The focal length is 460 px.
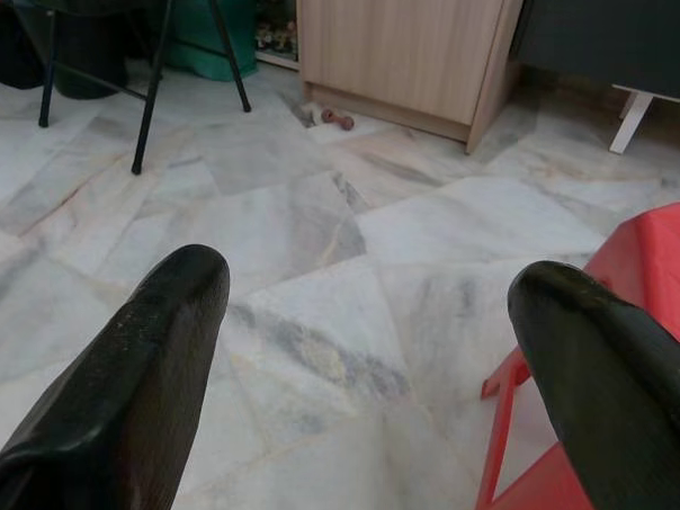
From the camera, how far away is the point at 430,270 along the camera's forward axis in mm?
959

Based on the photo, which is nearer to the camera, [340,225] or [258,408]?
[258,408]

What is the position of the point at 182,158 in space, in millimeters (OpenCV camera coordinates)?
(-420, -258, 1220)

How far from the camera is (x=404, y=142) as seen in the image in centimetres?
132.4

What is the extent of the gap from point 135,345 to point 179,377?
1.2 cm

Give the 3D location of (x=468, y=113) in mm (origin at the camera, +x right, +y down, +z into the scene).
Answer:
(343, -377, 1214)

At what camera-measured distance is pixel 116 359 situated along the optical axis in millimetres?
61

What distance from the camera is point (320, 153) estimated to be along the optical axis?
1.26 metres

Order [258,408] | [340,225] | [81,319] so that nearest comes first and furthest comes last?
[258,408]
[81,319]
[340,225]

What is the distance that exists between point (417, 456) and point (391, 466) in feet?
0.14

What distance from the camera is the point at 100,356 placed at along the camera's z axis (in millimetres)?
61

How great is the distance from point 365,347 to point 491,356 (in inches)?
8.95

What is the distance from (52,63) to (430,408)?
51.78 inches

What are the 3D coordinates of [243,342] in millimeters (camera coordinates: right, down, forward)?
(-172, 158, 813)

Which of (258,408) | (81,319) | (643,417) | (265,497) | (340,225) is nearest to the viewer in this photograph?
(643,417)

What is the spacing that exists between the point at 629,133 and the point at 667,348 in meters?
1.48

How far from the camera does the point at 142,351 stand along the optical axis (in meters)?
0.06

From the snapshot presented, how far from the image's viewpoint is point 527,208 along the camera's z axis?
112.7 centimetres

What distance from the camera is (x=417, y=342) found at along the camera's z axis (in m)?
0.83

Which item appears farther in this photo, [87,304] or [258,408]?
[87,304]

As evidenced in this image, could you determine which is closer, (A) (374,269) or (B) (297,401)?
(B) (297,401)

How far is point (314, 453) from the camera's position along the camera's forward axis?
0.68 m

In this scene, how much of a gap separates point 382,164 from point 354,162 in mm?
76
